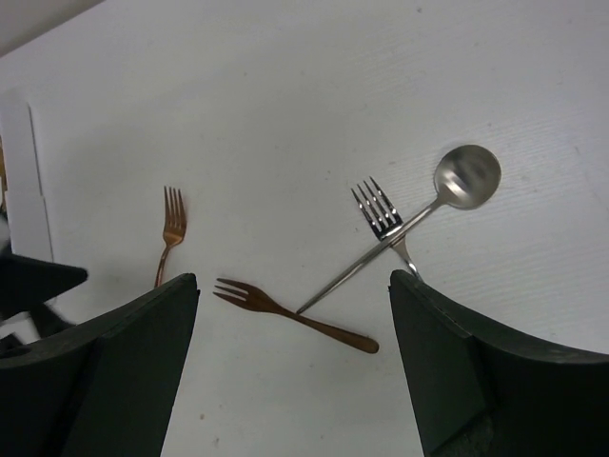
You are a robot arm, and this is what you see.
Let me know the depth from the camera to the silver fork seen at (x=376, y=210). 33.2cm
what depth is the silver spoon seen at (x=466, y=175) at 29.3cm
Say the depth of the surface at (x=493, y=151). 30.7cm
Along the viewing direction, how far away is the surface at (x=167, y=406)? 11.6cm
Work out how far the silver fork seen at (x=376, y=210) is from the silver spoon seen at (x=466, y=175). 7.9cm
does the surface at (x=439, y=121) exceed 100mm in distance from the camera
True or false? True
